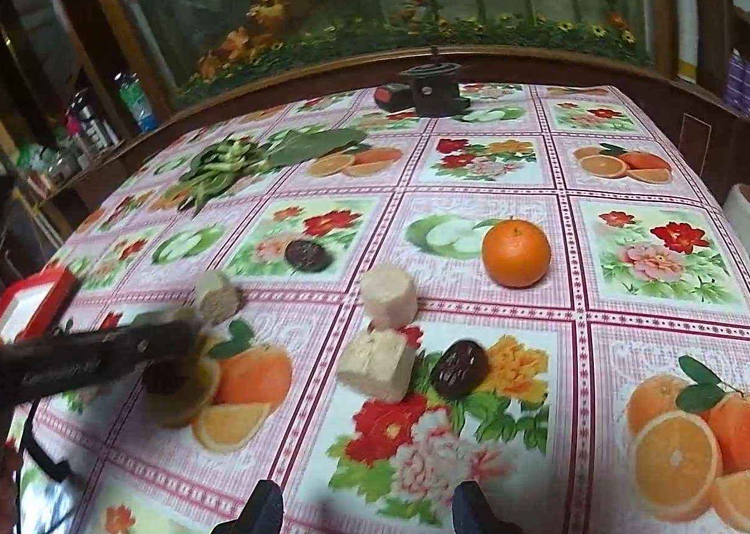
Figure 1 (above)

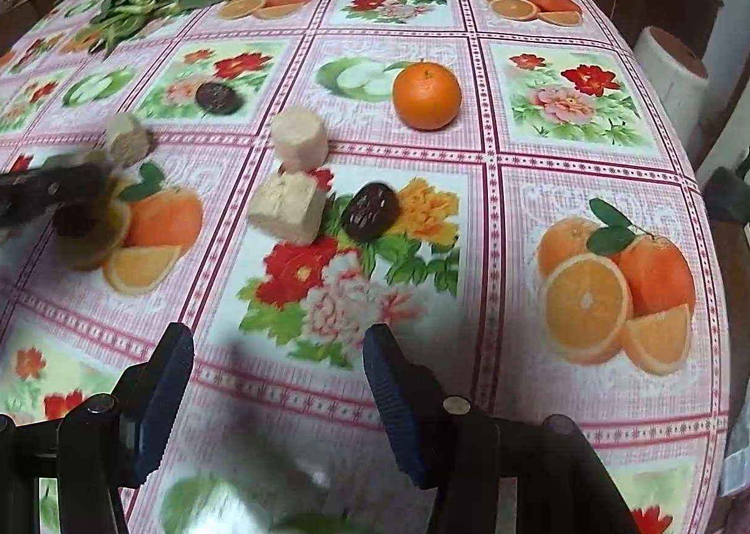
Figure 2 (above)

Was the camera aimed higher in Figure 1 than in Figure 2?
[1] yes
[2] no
1
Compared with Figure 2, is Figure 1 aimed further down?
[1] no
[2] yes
1
